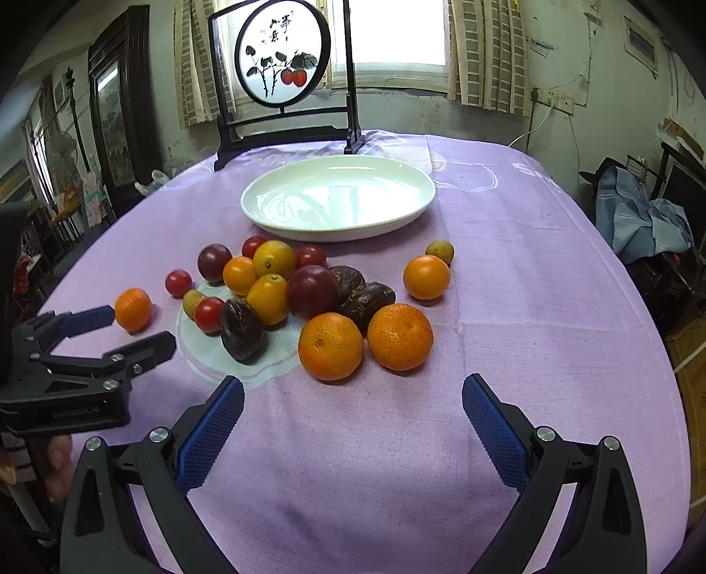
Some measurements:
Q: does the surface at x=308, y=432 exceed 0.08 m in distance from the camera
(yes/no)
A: Yes.
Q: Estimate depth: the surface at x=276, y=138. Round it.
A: Approximately 0.56 m.
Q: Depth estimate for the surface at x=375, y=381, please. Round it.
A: Approximately 0.17 m.
